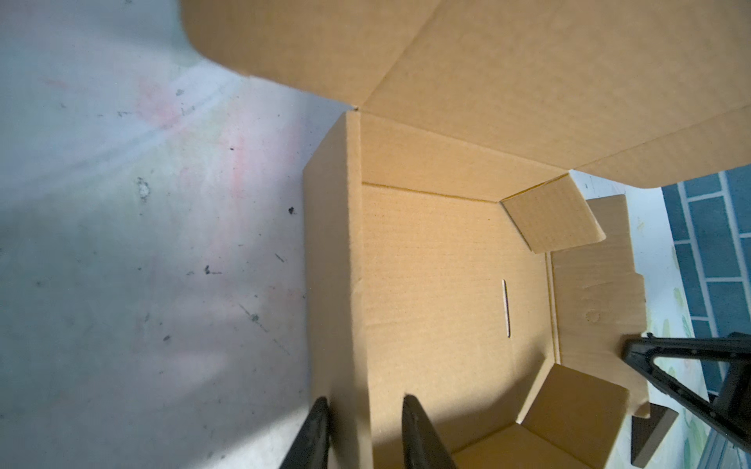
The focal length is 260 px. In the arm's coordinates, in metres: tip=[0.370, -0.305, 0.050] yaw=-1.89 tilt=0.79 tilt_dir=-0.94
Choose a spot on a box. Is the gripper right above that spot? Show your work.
Box: pixel (447, 284)
Where the gripper would land: (331, 375)
Error right in the image ~ 0.076 m
Error up in the image ~ 0.040 m
Image right, in the arm's axes = (cos(yaw), sin(yaw)) = (cos(-1.89), sin(-1.89)) = (-0.314, -0.949)
Image up, in the arm's axes = (-sin(yaw), cos(yaw)) = (0.949, -0.314)
Move = error right * image right + error up * image up = 0.076 * (-0.314, -0.949) + 0.040 * (0.949, -0.314) = (0.014, -0.085) m
Goal = tip + move = (0.370, -0.305) + (0.014, -0.085) = (0.384, -0.390) m
Distance to move = sqrt(0.014**2 + (-0.085)**2) = 0.086 m
Lined up (within 0.02 m)? 0.086 >= 0.02, so no
